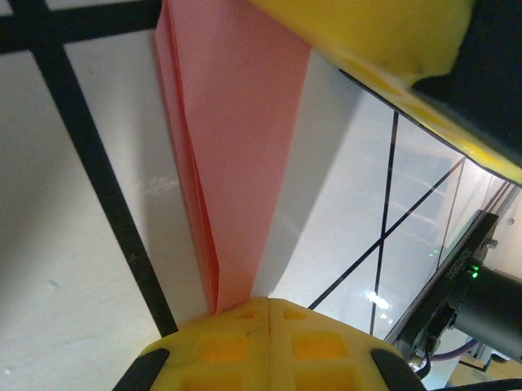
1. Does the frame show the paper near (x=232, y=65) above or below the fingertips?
Above.
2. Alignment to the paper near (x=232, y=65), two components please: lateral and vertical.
0.7 cm to the left / 6.8 cm up.
